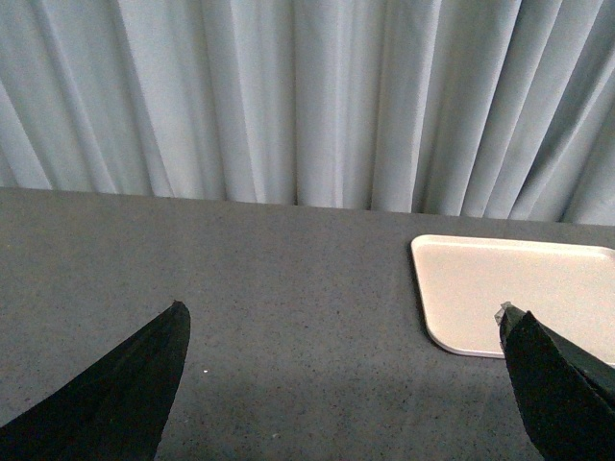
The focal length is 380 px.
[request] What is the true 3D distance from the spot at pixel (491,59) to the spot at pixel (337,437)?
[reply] Approximately 50.5 cm.
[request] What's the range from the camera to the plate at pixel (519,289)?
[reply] Approximately 50.2 cm.
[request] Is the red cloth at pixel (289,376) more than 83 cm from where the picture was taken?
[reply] Not in the image.
